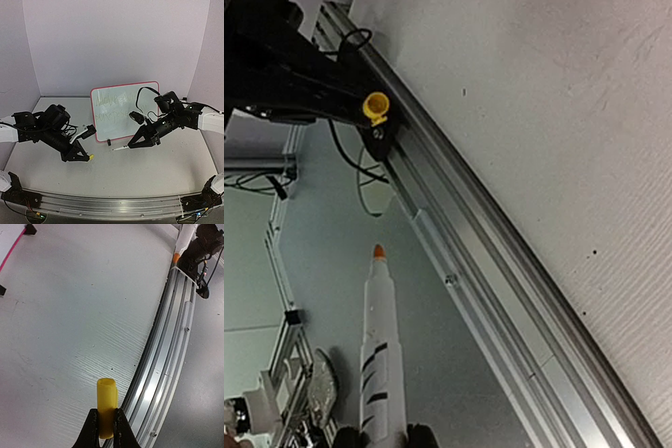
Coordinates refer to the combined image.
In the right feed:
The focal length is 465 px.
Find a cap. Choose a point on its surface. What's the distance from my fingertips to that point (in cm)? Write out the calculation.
Where the fingertips would meet: at (395, 441), depth ≈ 9.4 cm
Cap: at (375, 106), depth ≈ 23.2 cm
Forward = object depth - fingertip depth = 23.2 - 9.4 = 13.8 cm
Right of the fingertips ≈ -0.7 cm
Down from the fingertips ≈ -10.4 cm
Straight-line distance = sqrt(forward^2 + right^2 + down^2) = sqrt(13.8^2 + (-0.7)^2 + (-10.4)^2) = 17.3 cm
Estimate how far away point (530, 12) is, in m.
0.349
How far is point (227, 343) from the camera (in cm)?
192.9
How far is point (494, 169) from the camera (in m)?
0.401
